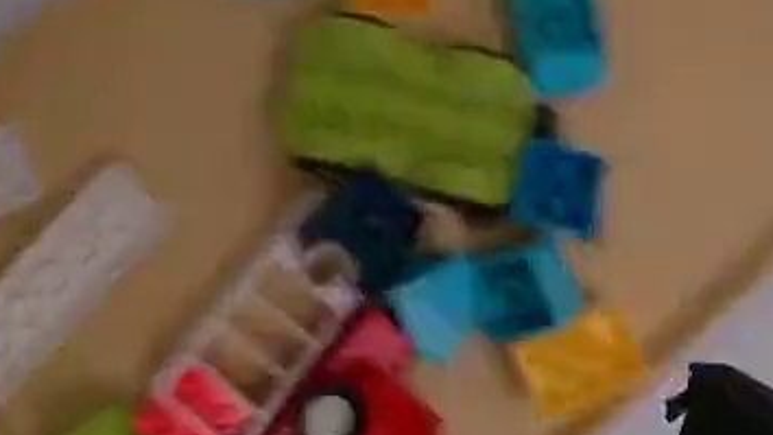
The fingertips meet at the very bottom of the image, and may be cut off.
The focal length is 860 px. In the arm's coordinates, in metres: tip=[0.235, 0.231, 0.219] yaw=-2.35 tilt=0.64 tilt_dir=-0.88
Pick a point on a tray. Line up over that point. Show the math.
Tray: pixel (741, 75)
Spot straight below the gripper: (226, 308)
Gap right in the picture ≈ 0.227 m
Gap up in the picture ≈ 0.096 m
Picture right, in the arm's axes = (cos(yaw), sin(yaw)) = (cos(-2.35), sin(-2.35)) = (-0.703, -0.711)
Picture up, in the arm's axes = (-sin(yaw), cos(yaw)) = (0.711, -0.703)
Move = gap right × picture right + gap up × picture up = 0.227 × (-0.703, -0.711) + 0.096 × (0.711, -0.703) = (-0.091, -0.229) m
Goal = tip + move = (0.235, 0.231) + (-0.091, -0.229) = (0.144, 0.002) m
Length of the move = √((-0.091)² + (-0.229)²) = 0.246 m
Lined up before the move (within 0.02 m)? 0.246 ≥ 0.02, so no
